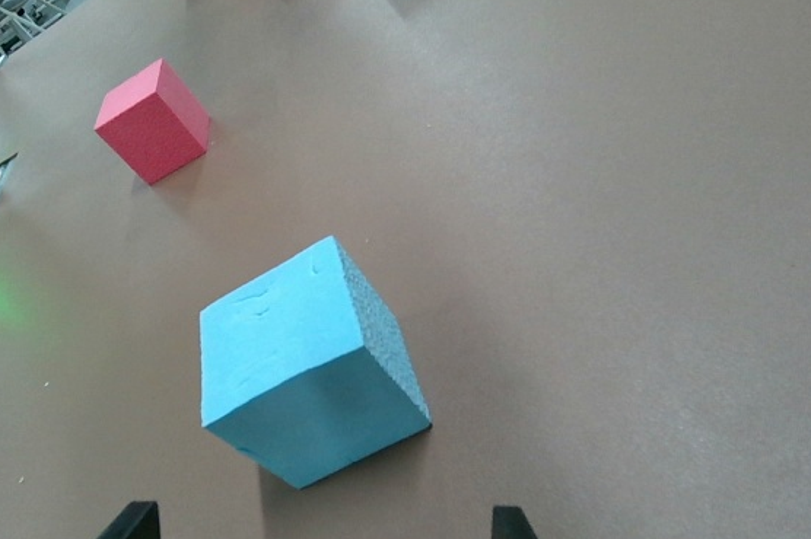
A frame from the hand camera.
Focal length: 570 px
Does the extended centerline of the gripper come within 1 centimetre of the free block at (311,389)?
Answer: no
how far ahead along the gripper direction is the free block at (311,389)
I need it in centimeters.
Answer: 2.9 centimetres
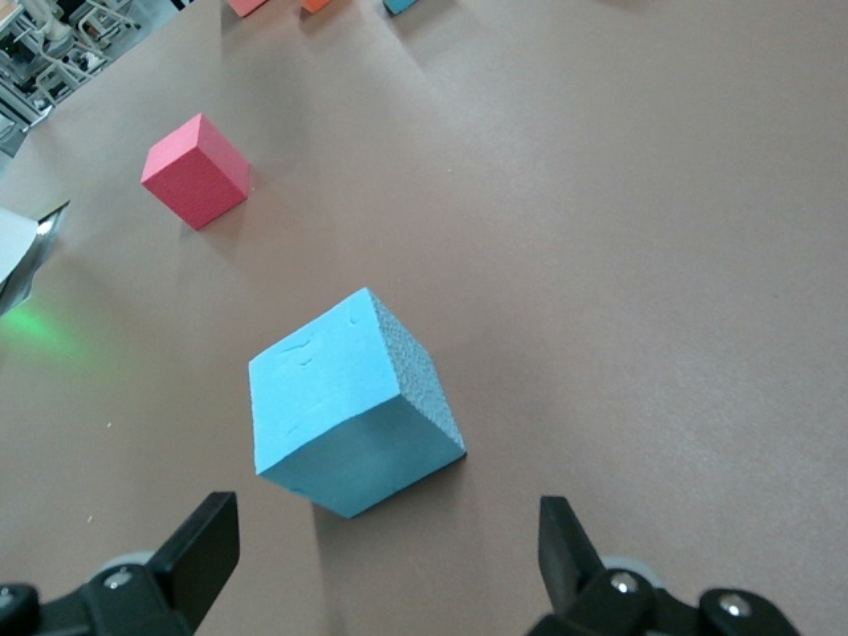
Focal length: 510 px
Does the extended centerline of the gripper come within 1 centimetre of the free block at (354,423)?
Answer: no
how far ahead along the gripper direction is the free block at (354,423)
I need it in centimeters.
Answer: 2.2 centimetres
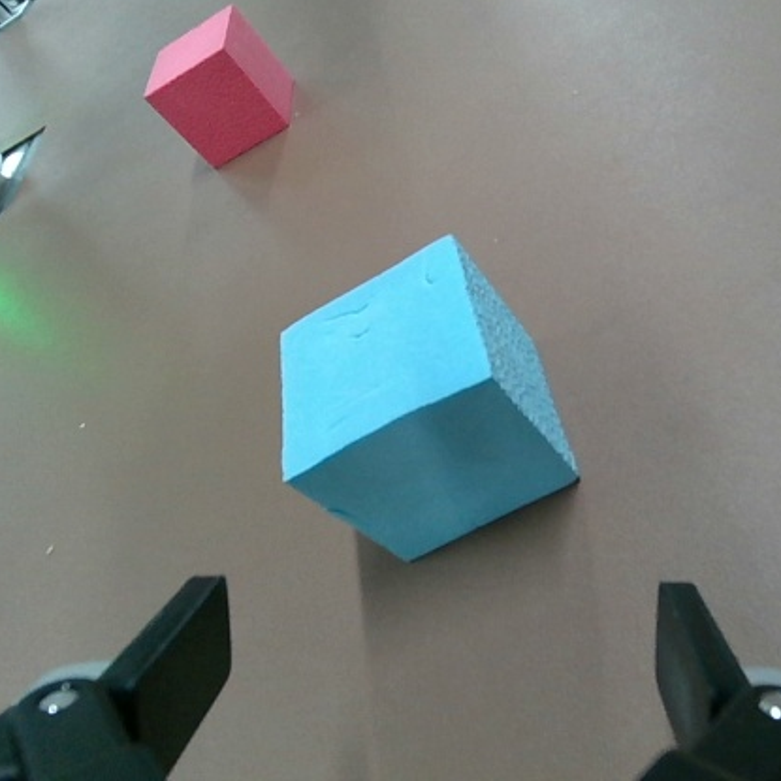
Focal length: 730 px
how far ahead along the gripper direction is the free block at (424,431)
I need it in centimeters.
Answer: 2.9 centimetres
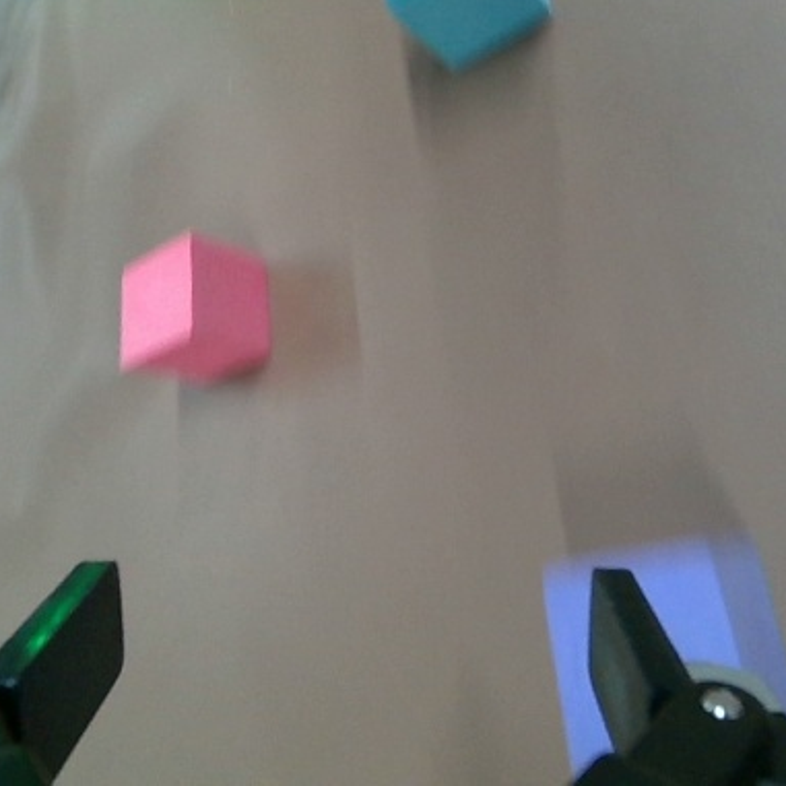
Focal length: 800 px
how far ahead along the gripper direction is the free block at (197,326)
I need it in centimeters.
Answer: 25.4 centimetres
